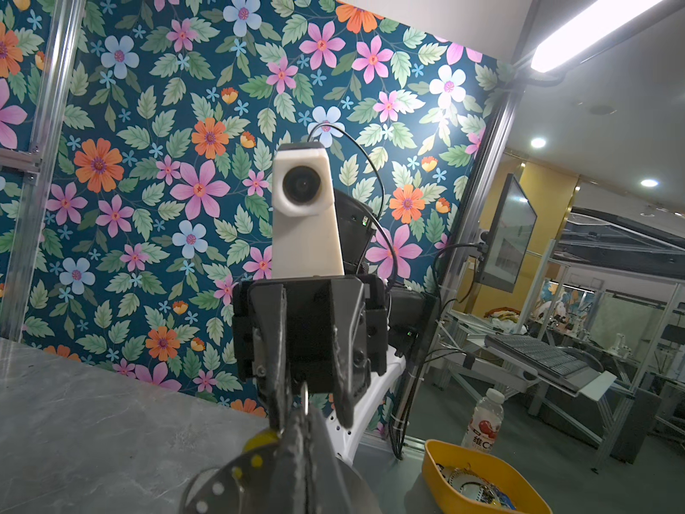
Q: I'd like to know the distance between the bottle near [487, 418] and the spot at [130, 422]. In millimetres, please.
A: around 856 mm
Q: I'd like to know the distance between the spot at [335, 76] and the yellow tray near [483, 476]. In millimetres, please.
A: around 959 mm
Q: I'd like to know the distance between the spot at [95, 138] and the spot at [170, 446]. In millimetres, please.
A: around 671 mm
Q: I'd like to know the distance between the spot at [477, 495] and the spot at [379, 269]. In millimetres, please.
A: around 520 mm
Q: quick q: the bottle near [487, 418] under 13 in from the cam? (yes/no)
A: no
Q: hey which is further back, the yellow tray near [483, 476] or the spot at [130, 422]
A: the yellow tray near [483, 476]
